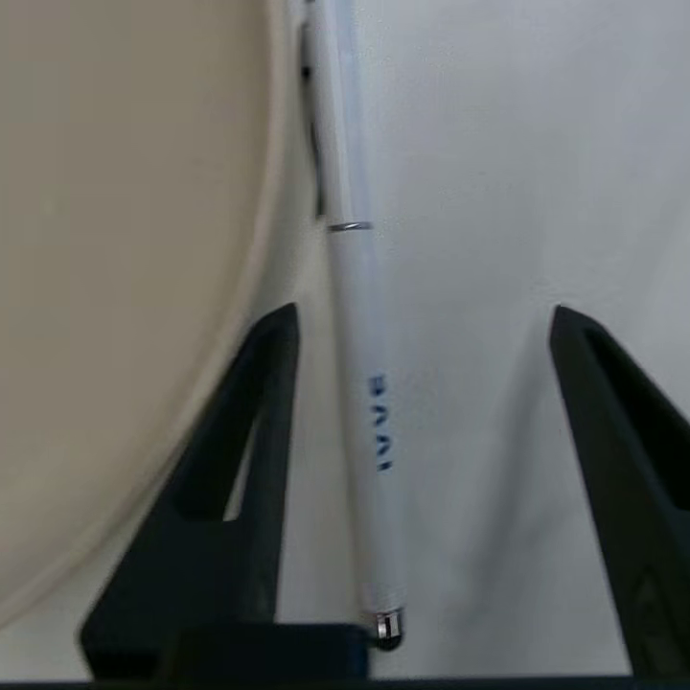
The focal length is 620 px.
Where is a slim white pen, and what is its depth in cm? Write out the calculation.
Location: (387, 540)
Edges: (336, 325), (383, 321)
Size in pixels = √((383 − 336)² + (325 − 321)²) = 47 px
Physical size ≈ 1.0 cm
Distance from the camera = focal length × physical size ÷ size in pixels = 620 × 1.0 ÷ 47 = 13.2 cm
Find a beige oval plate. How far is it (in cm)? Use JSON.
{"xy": [25, 147], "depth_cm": 11.5}
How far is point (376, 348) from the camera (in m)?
0.133
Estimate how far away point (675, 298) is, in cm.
14.4
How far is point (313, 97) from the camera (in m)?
0.125
